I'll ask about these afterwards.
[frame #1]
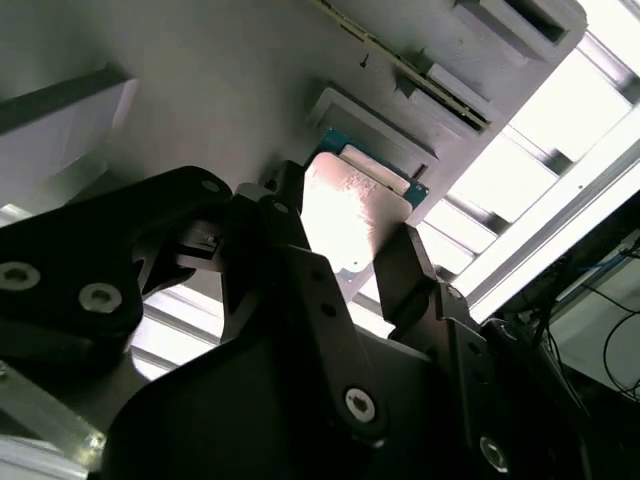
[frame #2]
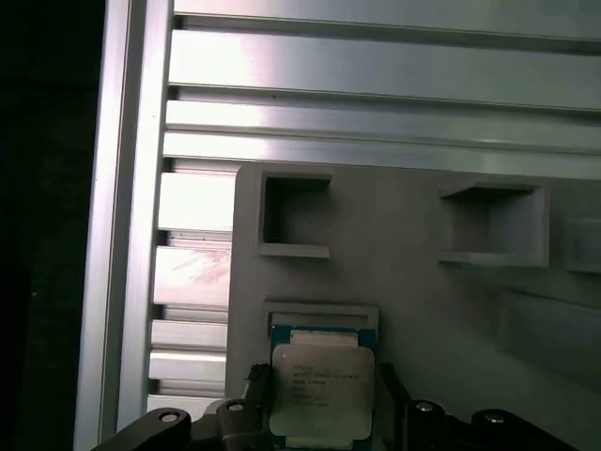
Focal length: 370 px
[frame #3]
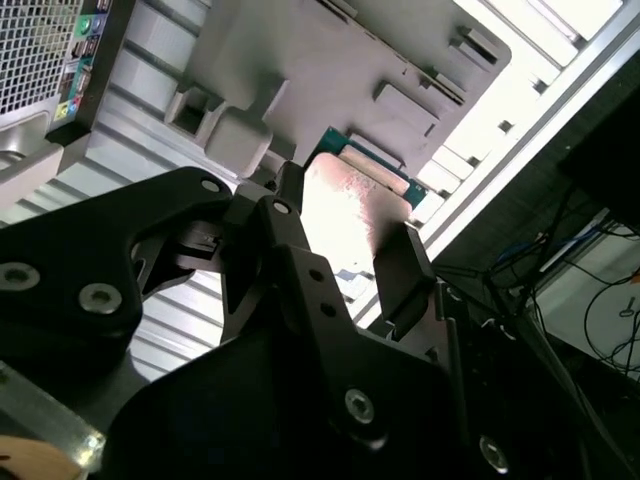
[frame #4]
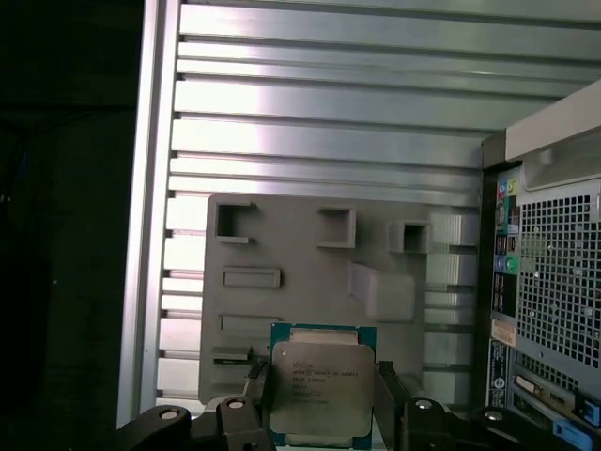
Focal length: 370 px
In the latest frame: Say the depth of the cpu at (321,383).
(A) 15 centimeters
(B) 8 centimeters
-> A
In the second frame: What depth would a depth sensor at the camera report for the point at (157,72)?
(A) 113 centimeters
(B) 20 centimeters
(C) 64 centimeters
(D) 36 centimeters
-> B
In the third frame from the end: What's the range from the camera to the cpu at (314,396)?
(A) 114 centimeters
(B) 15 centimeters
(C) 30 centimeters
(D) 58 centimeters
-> B
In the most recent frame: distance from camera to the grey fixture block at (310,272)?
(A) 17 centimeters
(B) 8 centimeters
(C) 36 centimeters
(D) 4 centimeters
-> C
